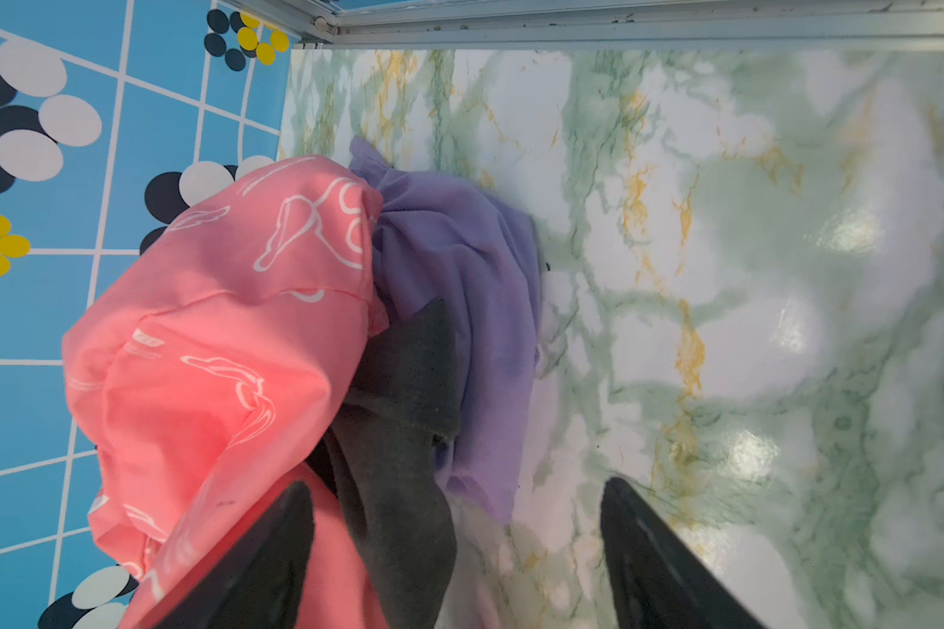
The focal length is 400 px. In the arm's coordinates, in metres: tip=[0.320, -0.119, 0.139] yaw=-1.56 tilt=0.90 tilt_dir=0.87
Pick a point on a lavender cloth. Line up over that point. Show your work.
Lavender cloth: pixel (455, 245)
Going straight down, the gripper lands at: (637, 399)
Gap right in the picture ≈ -0.077 m
Gap up in the picture ≈ 0.072 m
Picture right, in the arm's axes = (cos(yaw), sin(yaw)) = (cos(-1.56), sin(-1.56)) = (0.011, -1.000)
Picture up, in the arm's axes = (-sin(yaw), cos(yaw)) = (1.000, 0.011)
Move = gap right × picture right + gap up × picture up = -0.077 × (0.011, -1.000) + 0.072 × (1.000, 0.011) = (0.071, 0.078) m
Goal = tip + move = (0.320, -0.119) + (0.071, 0.078) = (0.391, -0.041) m
Length of the move = √(0.071² + 0.078²) = 0.105 m
Lined up before moving (within 0.02 m)? 0.105 ≥ 0.02, so no
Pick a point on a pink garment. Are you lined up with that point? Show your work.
Pink garment: pixel (212, 354)
Going straight down, the gripper lands at: (637, 399)
Gap right in the picture ≈ -0.097 m
Gap up in the picture ≈ 0.026 m
Picture right, in the arm's axes = (cos(yaw), sin(yaw)) = (cos(-1.56), sin(-1.56)) = (0.011, -1.000)
Picture up, in the arm's axes = (-sin(yaw), cos(yaw)) = (1.000, 0.011)
Move = gap right × picture right + gap up × picture up = -0.097 × (0.011, -1.000) + 0.026 × (1.000, 0.011) = (0.025, 0.097) m
Goal = tip + move = (0.320, -0.119) + (0.025, 0.097) = (0.345, -0.022) m
Length of the move = √(0.025² + 0.097²) = 0.100 m
Lined up (within 0.02 m)? 0.100 ≥ 0.02, so no
